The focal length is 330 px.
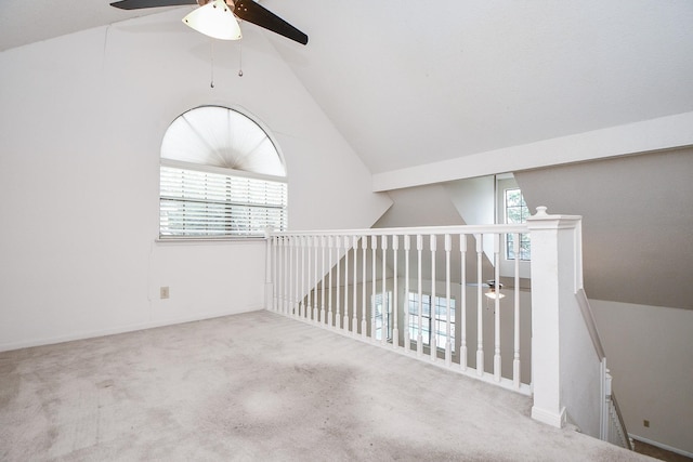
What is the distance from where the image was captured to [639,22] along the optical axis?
86.7 inches

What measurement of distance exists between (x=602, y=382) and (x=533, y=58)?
2720mm

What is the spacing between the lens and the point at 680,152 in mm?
2658

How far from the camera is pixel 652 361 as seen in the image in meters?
4.65

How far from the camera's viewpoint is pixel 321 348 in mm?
2535

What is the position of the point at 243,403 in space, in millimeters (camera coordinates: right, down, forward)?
(-543, 904, 1709)

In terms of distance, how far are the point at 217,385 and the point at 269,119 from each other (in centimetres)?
316

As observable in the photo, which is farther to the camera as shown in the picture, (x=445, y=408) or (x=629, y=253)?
(x=629, y=253)

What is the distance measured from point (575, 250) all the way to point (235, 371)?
2.20 m

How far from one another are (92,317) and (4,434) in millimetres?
1569

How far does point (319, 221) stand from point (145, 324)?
2356 mm

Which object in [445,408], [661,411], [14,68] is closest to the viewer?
[445,408]

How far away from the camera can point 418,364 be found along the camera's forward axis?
224cm

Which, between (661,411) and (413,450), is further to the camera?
(661,411)

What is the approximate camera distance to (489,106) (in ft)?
10.7

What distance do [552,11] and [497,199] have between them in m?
3.64

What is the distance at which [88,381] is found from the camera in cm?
196

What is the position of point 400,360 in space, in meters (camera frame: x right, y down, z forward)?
(0.38, 0.92, 2.30)

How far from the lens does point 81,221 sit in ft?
9.08

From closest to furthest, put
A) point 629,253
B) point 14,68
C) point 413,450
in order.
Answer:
point 413,450, point 14,68, point 629,253

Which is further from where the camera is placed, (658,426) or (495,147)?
(658,426)

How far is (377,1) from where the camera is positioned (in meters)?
3.02

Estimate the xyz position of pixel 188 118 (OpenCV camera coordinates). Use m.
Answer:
(-1.67, -1.19, 3.45)
